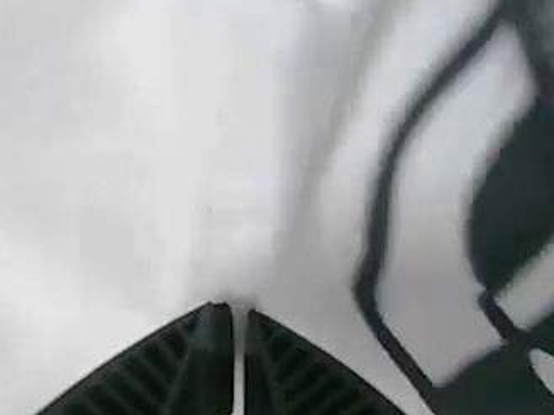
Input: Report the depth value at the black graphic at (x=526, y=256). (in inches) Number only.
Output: 5.2
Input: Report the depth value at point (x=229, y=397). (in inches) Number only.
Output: 5.0
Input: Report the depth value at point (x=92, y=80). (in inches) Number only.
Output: 4.9
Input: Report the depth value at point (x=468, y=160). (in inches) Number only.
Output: 4.9
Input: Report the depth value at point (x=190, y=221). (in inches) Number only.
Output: 5.2
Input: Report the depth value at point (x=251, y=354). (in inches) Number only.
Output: 4.8
